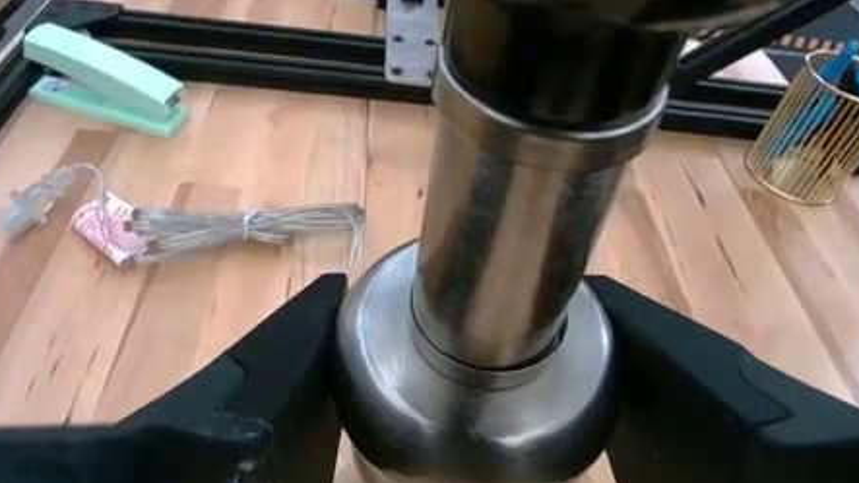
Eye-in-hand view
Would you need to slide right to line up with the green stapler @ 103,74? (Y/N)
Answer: N
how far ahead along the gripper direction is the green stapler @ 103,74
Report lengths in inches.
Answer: Estimated 12.1 inches.
